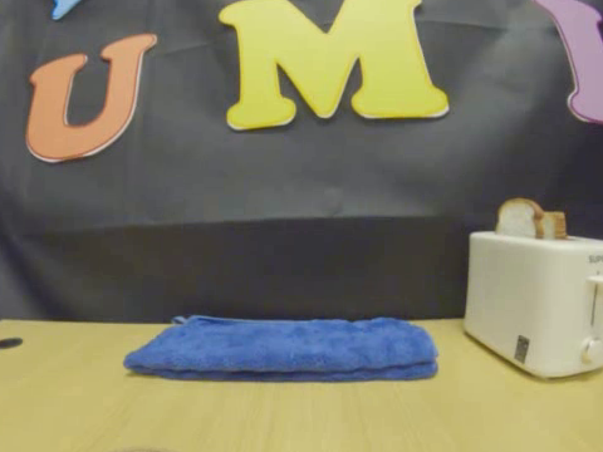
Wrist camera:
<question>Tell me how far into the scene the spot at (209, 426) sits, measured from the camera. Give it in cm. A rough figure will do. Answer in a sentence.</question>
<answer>The range from the camera to the spot at (209, 426) is 29 cm.</answer>
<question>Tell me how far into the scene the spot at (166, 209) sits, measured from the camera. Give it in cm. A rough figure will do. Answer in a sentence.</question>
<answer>The range from the camera to the spot at (166, 209) is 66 cm.</answer>
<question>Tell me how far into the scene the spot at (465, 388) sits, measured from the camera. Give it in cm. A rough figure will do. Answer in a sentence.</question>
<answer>The range from the camera to the spot at (465, 388) is 36 cm.</answer>
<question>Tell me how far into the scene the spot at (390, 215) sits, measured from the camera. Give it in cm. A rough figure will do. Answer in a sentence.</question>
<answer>The range from the camera to the spot at (390, 215) is 61 cm.</answer>
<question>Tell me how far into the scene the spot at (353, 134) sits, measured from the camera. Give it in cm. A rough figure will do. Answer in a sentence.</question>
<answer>The range from the camera to the spot at (353, 134) is 64 cm.</answer>
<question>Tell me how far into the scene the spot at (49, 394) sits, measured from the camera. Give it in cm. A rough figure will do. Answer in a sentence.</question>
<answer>The range from the camera to the spot at (49, 394) is 33 cm.</answer>
